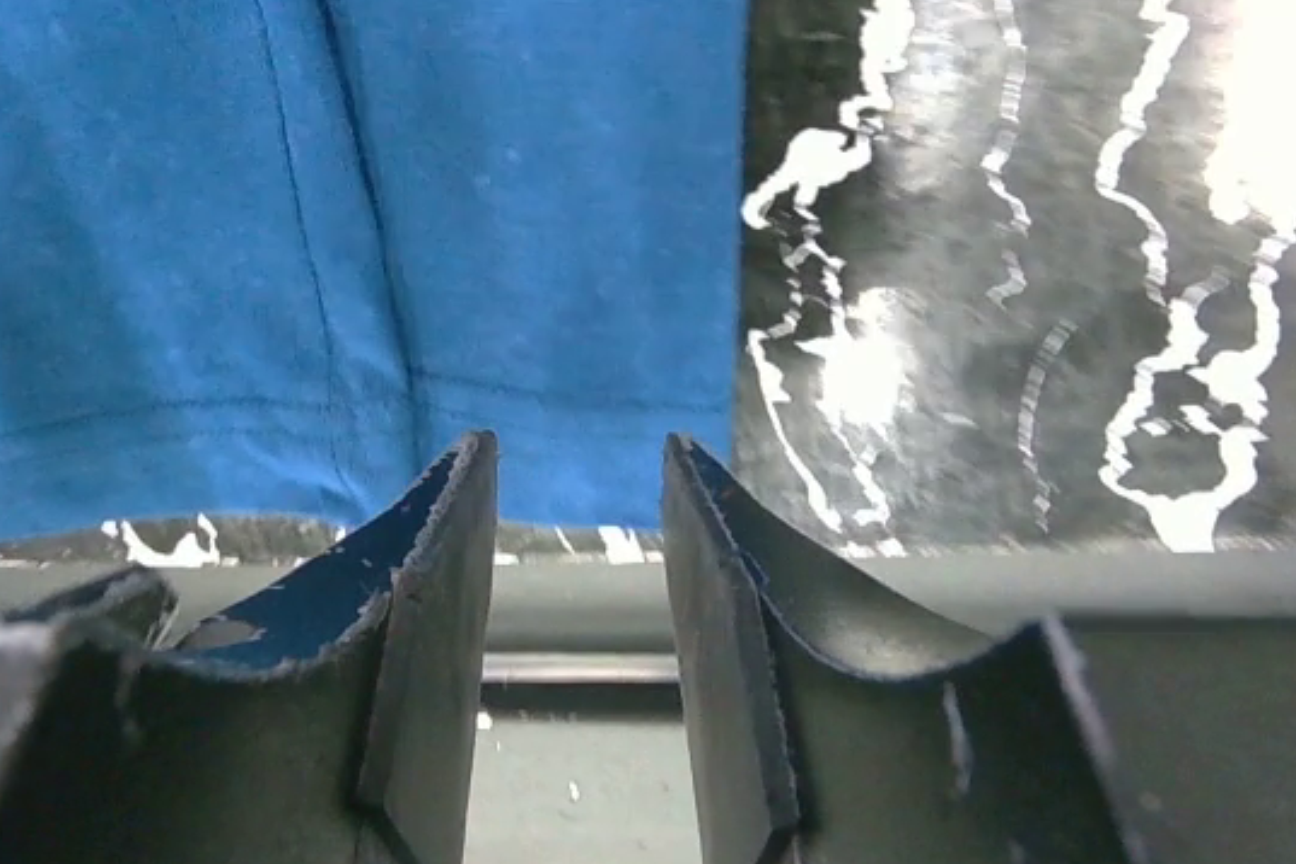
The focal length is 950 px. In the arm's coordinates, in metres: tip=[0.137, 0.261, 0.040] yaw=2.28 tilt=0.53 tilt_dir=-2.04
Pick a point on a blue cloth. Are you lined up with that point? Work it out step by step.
Blue cloth: at (273, 97)
Going straight down, the gripper lands at: (606, 391)
Gap right in the picture ≈ -0.054 m
Gap up in the picture ≈ 0.052 m
Picture right, in the arm's axes = (cos(yaw), sin(yaw)) = (cos(2.28), sin(2.28)) = (-0.651, 0.759)
Picture up, in the arm's axes = (-sin(yaw), cos(yaw)) = (-0.759, -0.651)
Move = gap right × picture right + gap up × picture up = -0.054 × (-0.651, 0.759) + 0.052 × (-0.759, -0.651) = (-0.004, -0.075) m
Target = tip + move = (0.137, 0.261) + (-0.004, -0.075) = (0.133, 0.186) m
Length of the move = √((-0.004)² + (-0.075)²) = 0.075 m
Lined up (within 0.02 m)? 0.075 ≥ 0.02, so no
